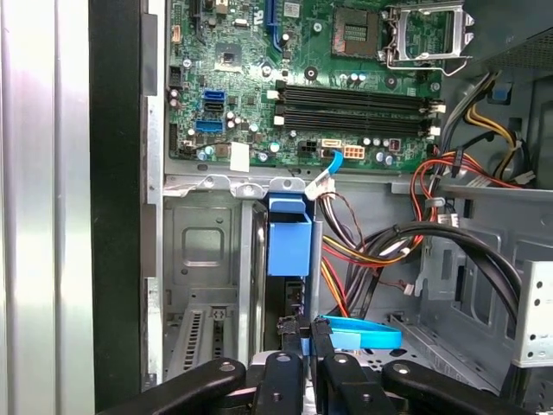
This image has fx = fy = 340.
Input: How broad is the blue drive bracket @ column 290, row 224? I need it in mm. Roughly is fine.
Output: 21 millimetres
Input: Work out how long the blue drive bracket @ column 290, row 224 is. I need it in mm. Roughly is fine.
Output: 40 millimetres
